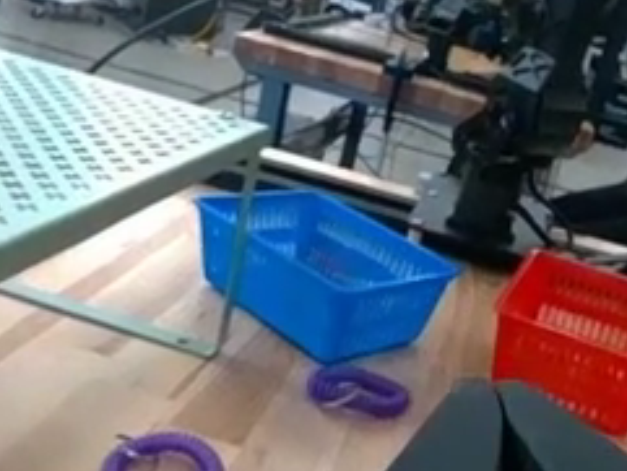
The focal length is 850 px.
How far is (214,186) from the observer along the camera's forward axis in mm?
797

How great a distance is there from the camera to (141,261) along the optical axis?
0.605 m

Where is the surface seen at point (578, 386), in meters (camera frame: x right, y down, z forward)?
(0.162, 0.092, 0.495)

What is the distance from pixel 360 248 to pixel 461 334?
0.316ft

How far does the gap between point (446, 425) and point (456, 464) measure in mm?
11

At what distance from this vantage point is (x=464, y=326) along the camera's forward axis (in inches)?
23.78

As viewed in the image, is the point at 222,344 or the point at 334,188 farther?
the point at 334,188

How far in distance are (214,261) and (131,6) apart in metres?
3.788

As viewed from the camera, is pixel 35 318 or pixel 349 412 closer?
pixel 349 412

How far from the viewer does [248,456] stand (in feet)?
1.347

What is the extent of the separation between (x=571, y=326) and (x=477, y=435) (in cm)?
56.7

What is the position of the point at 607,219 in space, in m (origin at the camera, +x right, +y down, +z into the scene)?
(0.276, -0.015, 0.766)

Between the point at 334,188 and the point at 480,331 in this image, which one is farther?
the point at 334,188

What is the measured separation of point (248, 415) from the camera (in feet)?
1.463

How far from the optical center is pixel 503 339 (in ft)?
1.661

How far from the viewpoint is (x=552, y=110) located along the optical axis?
2.259 ft

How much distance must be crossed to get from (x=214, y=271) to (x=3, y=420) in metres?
0.202

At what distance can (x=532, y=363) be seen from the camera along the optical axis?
504mm

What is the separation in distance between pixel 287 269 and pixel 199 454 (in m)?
0.149

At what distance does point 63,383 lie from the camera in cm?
44.5

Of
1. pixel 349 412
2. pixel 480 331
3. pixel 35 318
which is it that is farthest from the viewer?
pixel 480 331

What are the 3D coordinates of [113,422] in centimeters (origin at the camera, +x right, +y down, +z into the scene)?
(-9.6, 9.2, 42.1)

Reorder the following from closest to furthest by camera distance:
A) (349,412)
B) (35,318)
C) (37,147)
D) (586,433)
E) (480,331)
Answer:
(586,433)
(37,147)
(349,412)
(35,318)
(480,331)
